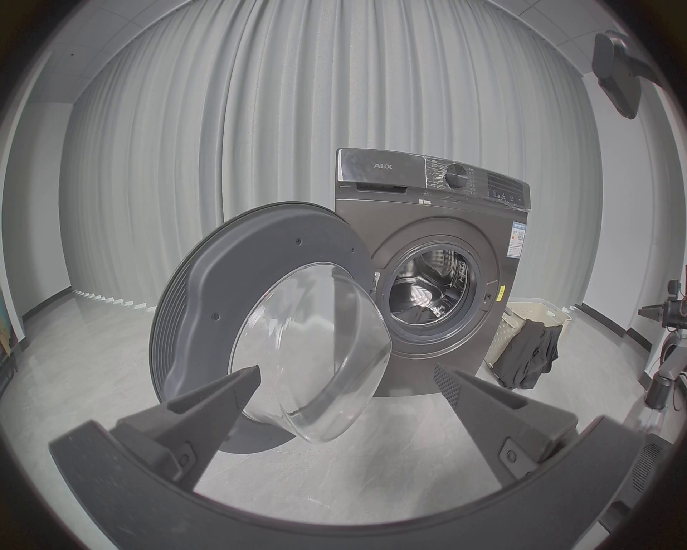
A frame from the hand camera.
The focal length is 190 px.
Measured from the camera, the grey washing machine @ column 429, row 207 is 420 millimetres away.
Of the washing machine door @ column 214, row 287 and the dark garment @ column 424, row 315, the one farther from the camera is the dark garment.
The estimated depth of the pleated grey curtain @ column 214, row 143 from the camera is 751 millimetres.
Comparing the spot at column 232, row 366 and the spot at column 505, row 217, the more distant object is the spot at column 505, row 217.
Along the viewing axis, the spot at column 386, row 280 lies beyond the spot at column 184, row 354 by 358 millimetres.
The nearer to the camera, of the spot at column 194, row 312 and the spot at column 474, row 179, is the spot at column 194, row 312.
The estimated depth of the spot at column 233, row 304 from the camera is 176 millimetres.
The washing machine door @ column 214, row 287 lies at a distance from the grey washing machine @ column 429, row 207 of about 464 millimetres.
